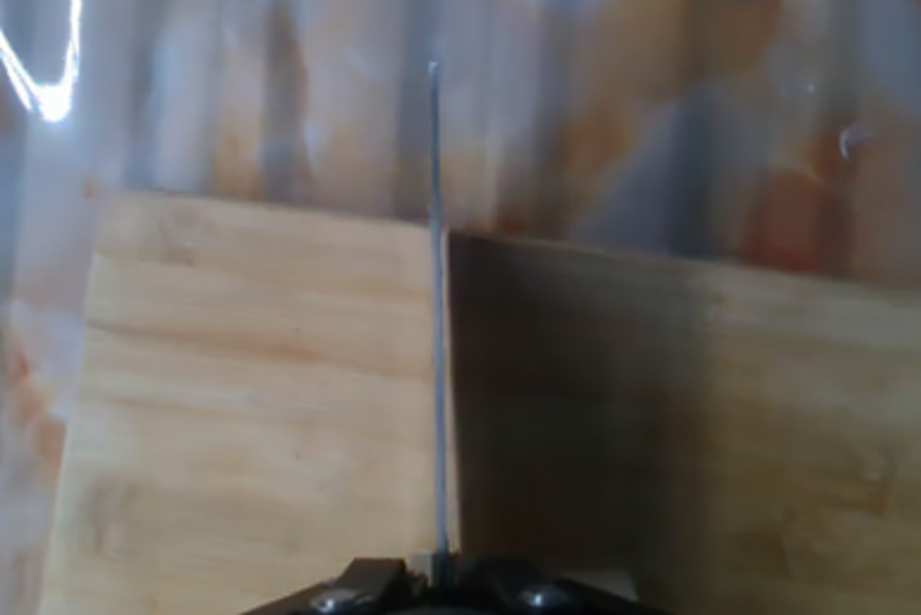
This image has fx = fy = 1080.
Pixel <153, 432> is 17 mm above the countertop.
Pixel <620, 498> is 16 mm above the countertop.
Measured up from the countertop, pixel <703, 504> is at 16 mm.
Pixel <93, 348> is 17 mm above the countertop.
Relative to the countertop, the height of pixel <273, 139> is 0 mm.
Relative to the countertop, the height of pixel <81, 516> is 17 mm.
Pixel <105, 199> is 0 mm above the countertop.
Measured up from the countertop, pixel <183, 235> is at 16 mm.
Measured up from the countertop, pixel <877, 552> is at 16 mm.
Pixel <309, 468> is 16 mm above the countertop.
